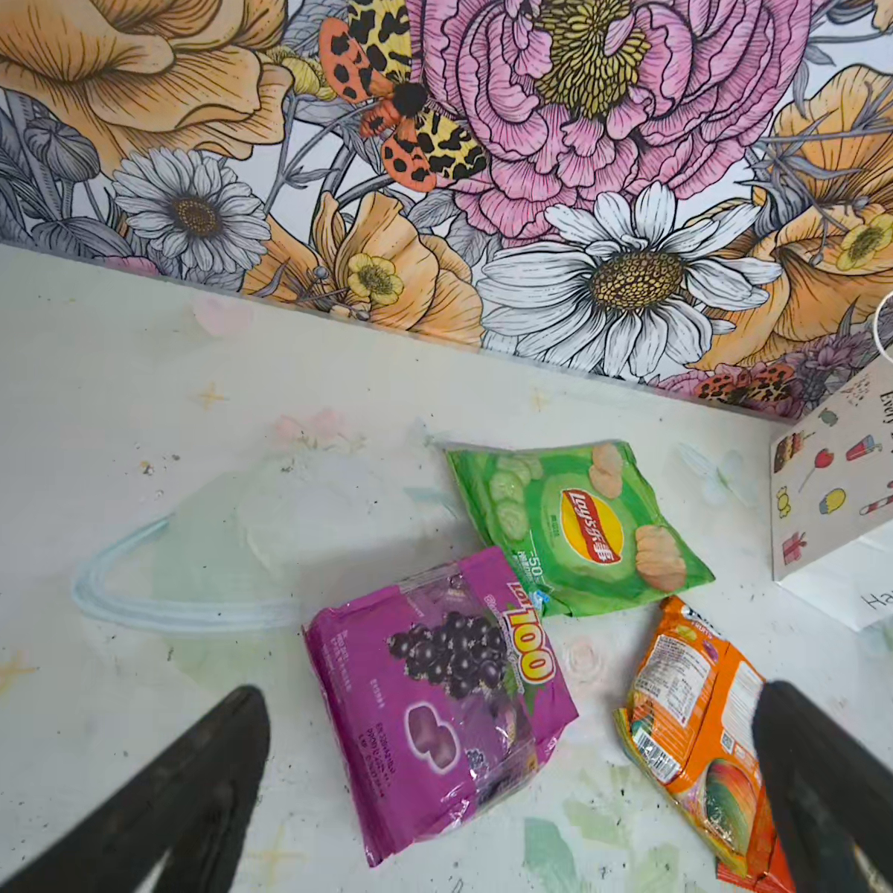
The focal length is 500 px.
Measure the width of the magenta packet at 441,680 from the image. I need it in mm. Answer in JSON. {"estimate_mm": 150}
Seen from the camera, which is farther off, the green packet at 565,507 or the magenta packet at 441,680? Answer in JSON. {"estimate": "green packet"}
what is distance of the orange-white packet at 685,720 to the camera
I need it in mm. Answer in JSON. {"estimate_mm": 388}
